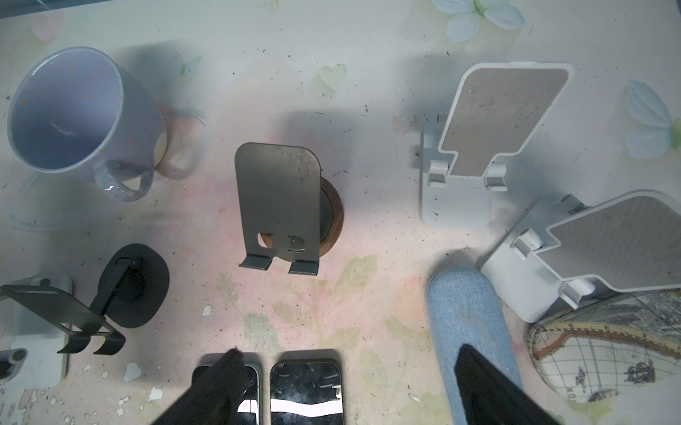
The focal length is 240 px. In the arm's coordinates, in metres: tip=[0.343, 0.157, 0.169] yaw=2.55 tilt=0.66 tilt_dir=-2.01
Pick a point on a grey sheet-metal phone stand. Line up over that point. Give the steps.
Grey sheet-metal phone stand: pixel (277, 198)
Spot straight below the gripper: (361, 304)
Offset right in the image ≈ -0.062 m
Offset up in the image ≈ 0.086 m
Image right, in the arm's axes = (cos(yaw), sin(yaw)) = (cos(2.55), sin(2.55)) = (-0.830, 0.558)
Image up, in the arm's axes = (-sin(yaw), cos(yaw)) = (-0.558, -0.830)
Move = offset right × image right + offset up × image up = -0.062 × (-0.830, 0.558) + 0.086 × (-0.558, -0.830) = (0.003, -0.106) m
Goal = tip + move = (0.343, 0.157) + (0.003, -0.106) = (0.346, 0.051) m
Length of the move = √(0.003² + (-0.106)²) = 0.106 m
Lined up already (within 0.02 m)? 0.106 ≥ 0.02, so no
